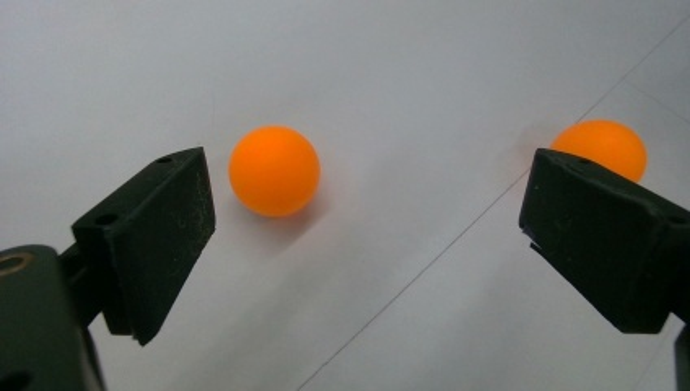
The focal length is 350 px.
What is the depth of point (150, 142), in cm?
18.5
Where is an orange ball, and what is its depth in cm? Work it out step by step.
Location: (274, 166)
Endpoints: (228, 171), (319, 171)
Apparent span = 319 - 228 = 91 px
True span ≈ 3.9 cm
Distance from the camera = focal length * true span / apparent span = 350 * 3.9 / 91 = 15.0 cm
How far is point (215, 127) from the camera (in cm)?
19.1
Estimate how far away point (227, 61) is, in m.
0.213
